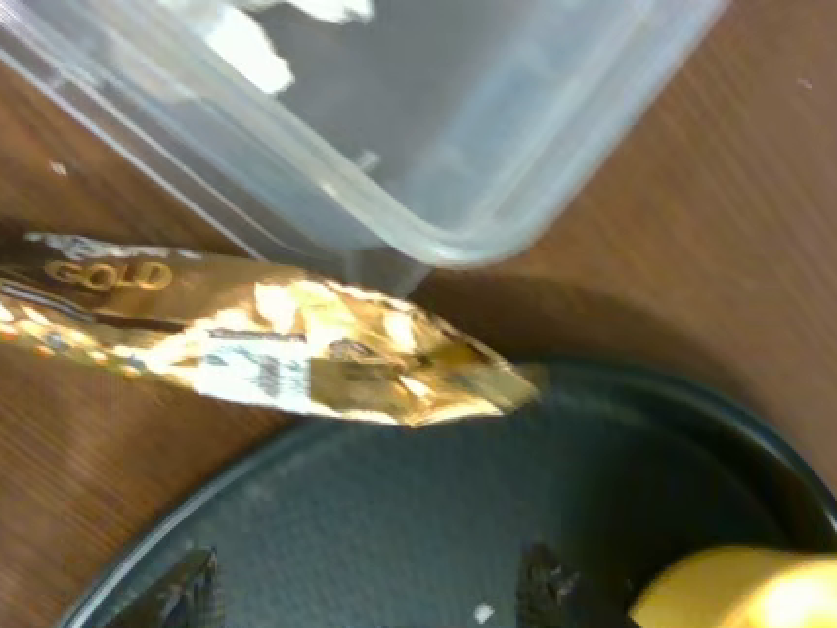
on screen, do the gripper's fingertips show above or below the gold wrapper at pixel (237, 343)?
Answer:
below
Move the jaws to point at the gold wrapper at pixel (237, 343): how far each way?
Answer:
left by 1.3 inches, up by 0.1 inches
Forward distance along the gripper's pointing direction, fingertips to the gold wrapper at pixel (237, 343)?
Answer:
approximately 2.9 inches
